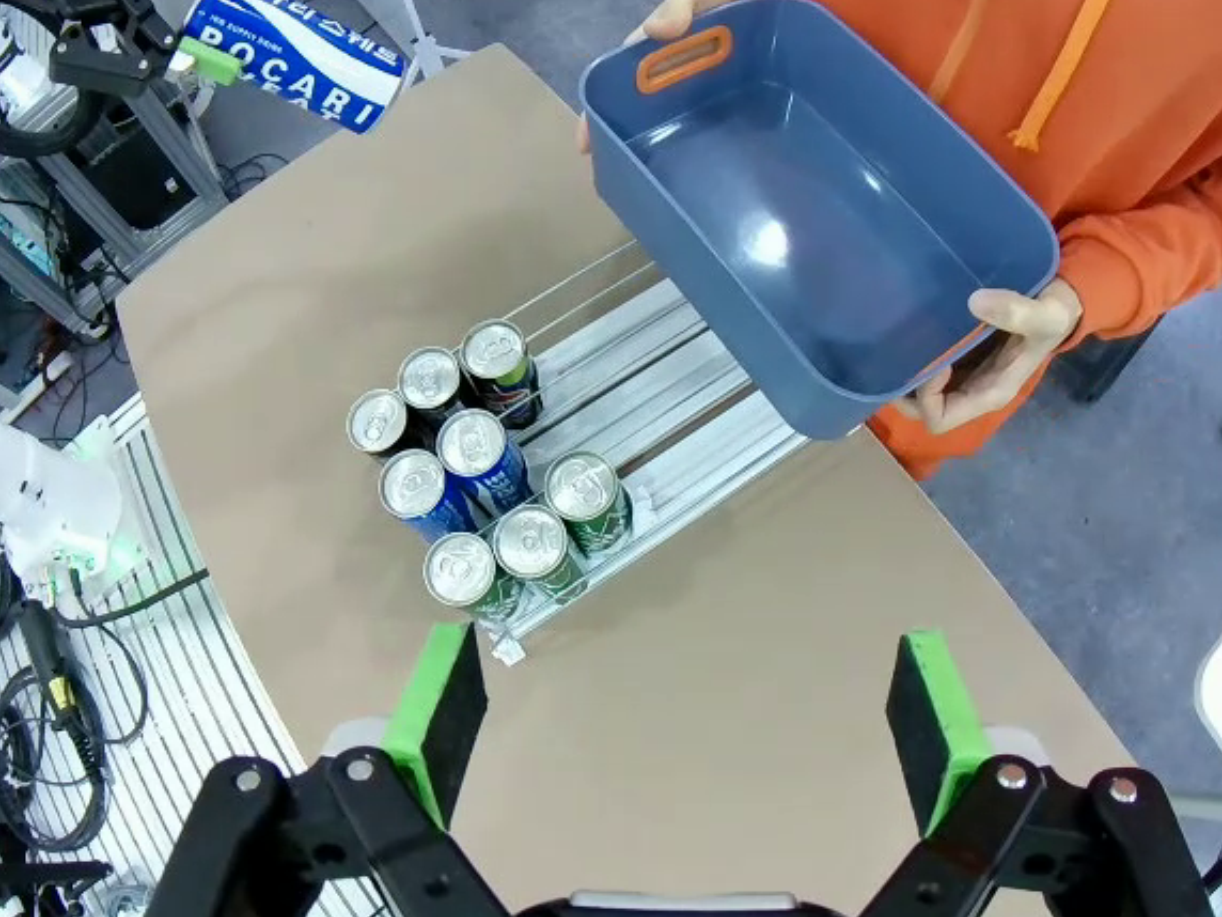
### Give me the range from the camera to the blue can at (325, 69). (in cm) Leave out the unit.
35.2

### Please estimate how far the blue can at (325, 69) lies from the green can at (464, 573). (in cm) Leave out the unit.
33.5

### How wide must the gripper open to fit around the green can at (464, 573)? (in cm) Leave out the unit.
4.9

